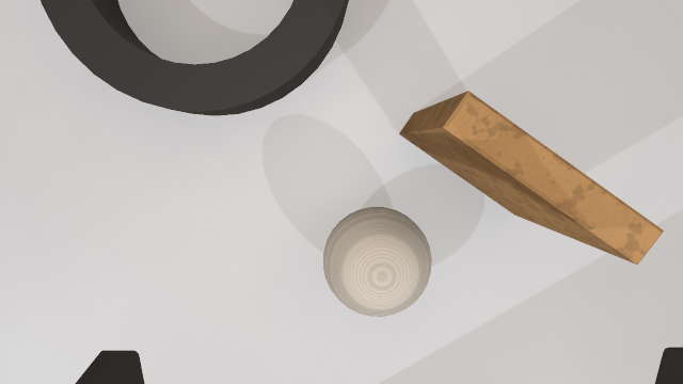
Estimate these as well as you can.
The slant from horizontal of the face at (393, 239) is 38°.
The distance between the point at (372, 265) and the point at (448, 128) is 58 mm.
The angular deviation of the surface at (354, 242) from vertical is 47°.
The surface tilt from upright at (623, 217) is 90°.
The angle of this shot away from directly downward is 6°.
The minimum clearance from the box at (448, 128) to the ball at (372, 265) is 25 mm.
